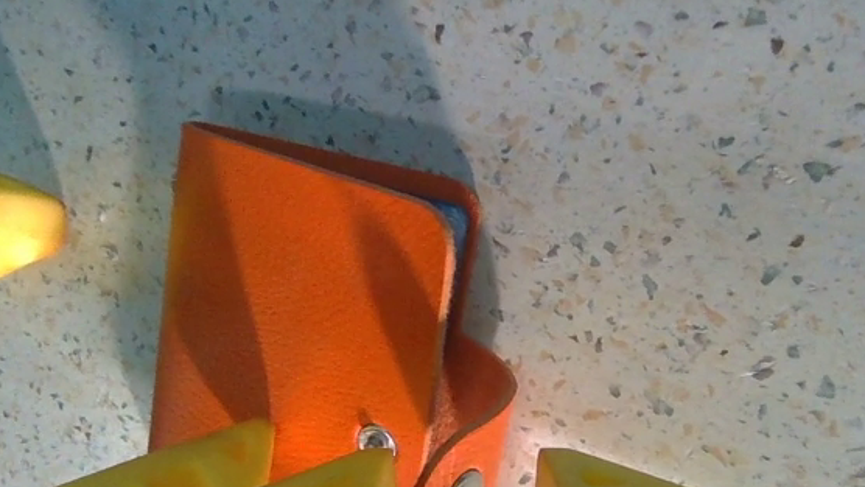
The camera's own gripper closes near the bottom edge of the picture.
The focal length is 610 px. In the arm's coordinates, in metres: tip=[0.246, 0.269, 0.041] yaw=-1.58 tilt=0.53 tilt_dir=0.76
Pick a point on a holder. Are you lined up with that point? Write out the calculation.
Holder: at (305, 297)
Going straight down, the gripper lands at: (498, 443)
Error right in the picture ≈ -0.037 m
Error up in the picture ≈ 0.025 m
Picture right, in the arm's axes = (cos(yaw), sin(yaw)) = (cos(-1.58), sin(-1.58)) = (-0.009, -1.000)
Picture up, in the arm's axes = (-sin(yaw), cos(yaw)) = (1.000, -0.009)
Move = error right × picture right + error up × picture up = -0.037 × (-0.009, -1.000) + 0.025 × (1.000, -0.009) = (0.025, 0.037) m
Target = tip + move = (0.246, 0.269) + (0.025, 0.037) = (0.271, 0.306) m
Length of the move = √(0.025² + 0.037²) = 0.045 m
Lined up (within 0.02 m)? 0.045 ≥ 0.02, so no
